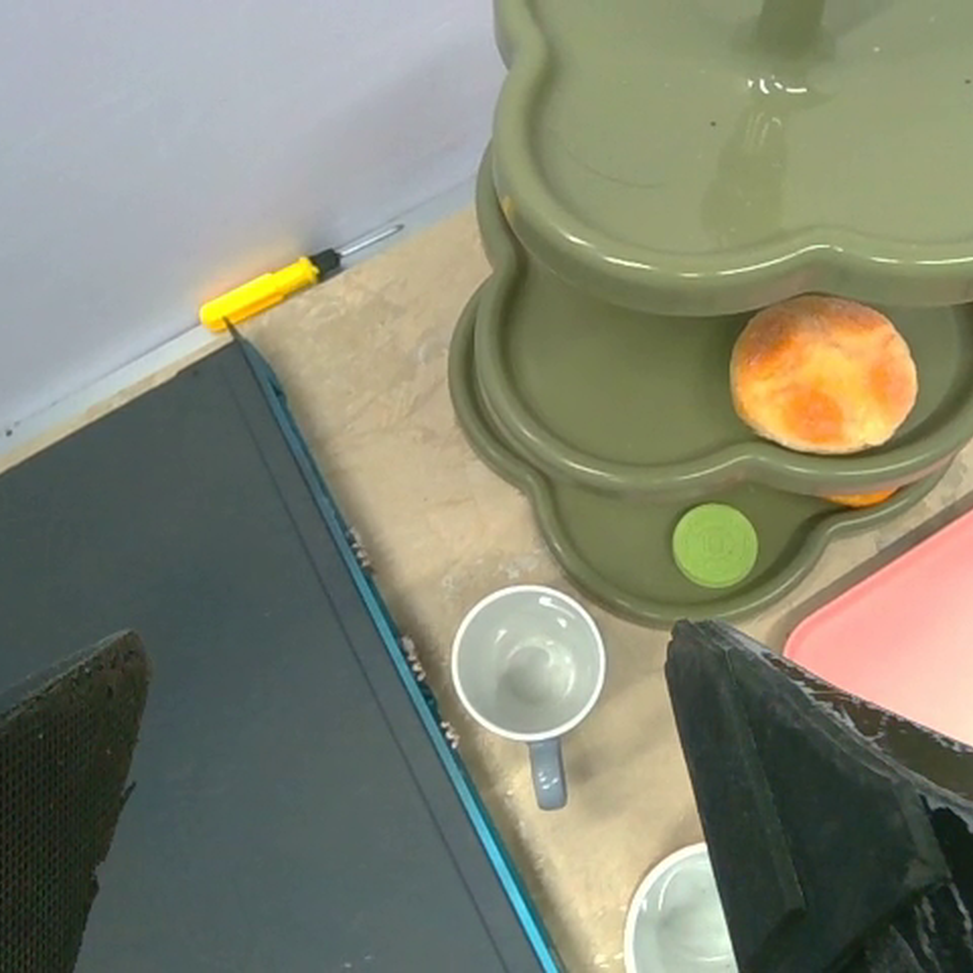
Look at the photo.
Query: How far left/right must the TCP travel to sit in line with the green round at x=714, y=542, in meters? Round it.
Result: 0.14 meters to the right
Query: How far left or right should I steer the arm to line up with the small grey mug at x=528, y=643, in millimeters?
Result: 36 millimeters to the right
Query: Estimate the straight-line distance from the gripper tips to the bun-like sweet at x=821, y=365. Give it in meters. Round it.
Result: around 0.23 meters
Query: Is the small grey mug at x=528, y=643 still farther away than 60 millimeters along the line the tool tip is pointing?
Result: yep
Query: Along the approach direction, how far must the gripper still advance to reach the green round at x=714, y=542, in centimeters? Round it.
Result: around 21 centimeters
